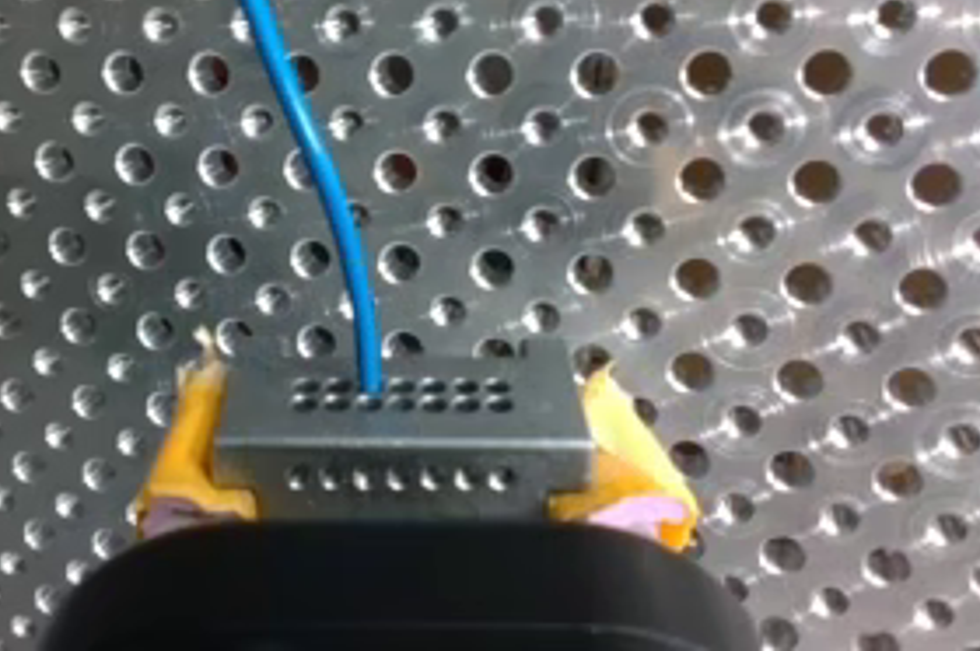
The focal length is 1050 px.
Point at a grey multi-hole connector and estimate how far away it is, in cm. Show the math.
Location: (460, 446)
Edge pixels: (218, 430), (586, 430)
Size in pixels = 586 - 218 = 368 px
Real size ~ 4.3 cm
Distance from the camera = focal length * real size / size in pixels = 1050 * 4.3 / 368 = 12.3 cm
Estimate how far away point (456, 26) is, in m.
0.207
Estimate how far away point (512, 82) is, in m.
0.205
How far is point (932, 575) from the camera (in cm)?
21.4
